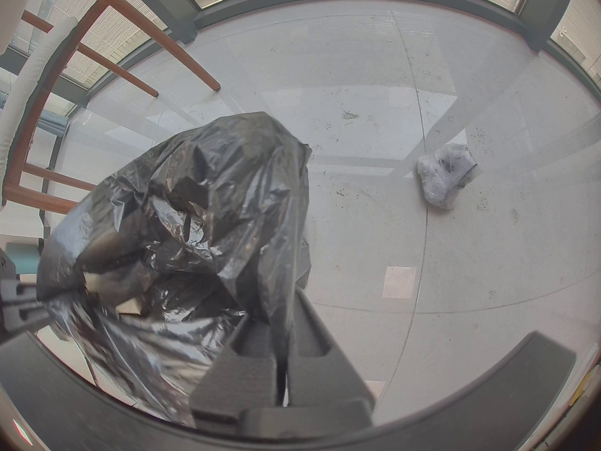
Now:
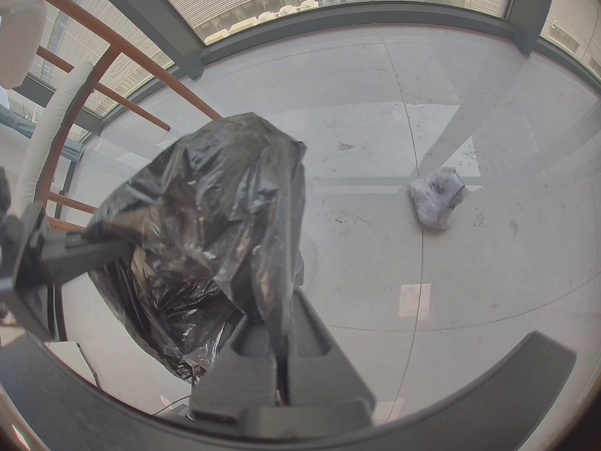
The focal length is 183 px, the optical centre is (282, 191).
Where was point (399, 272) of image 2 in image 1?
[401, 251]
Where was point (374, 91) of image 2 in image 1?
[382, 61]
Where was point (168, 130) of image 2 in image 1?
[156, 96]
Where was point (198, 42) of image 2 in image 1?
[193, 5]
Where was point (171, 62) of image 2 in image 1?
[165, 26]
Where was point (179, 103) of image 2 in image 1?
[169, 69]
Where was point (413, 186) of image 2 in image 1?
[421, 162]
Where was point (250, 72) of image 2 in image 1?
[247, 37]
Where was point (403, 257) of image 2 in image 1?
[405, 235]
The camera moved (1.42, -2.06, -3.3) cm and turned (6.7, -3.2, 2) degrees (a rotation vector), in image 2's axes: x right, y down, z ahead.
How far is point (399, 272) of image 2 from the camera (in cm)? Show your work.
Match in image 1: (401, 251)
Lens distortion: too large to triangulate
Depth by eye ≈ 29.8 cm
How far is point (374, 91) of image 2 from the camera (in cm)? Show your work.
Match in image 1: (382, 61)
Lens distortion: too large to triangulate
Depth by eye ≈ 39.8 cm
